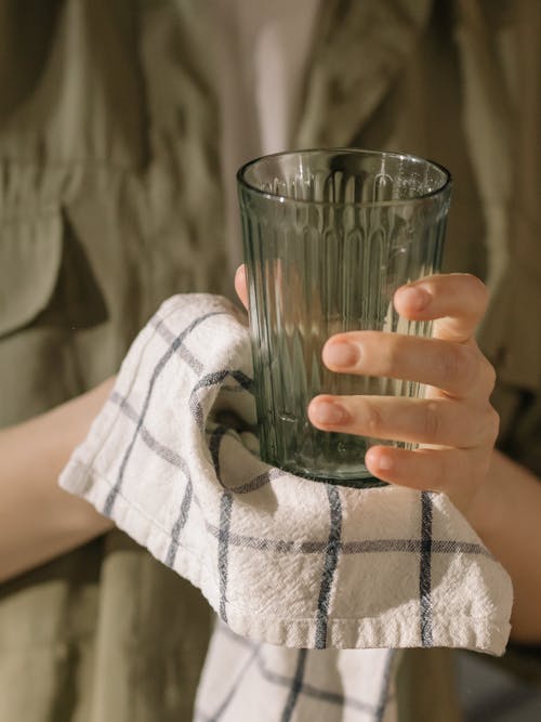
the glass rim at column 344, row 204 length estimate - 82 mm
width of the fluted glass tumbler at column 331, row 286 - 74 mm
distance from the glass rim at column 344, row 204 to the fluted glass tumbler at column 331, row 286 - 39 mm
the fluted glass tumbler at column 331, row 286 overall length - 128 mm
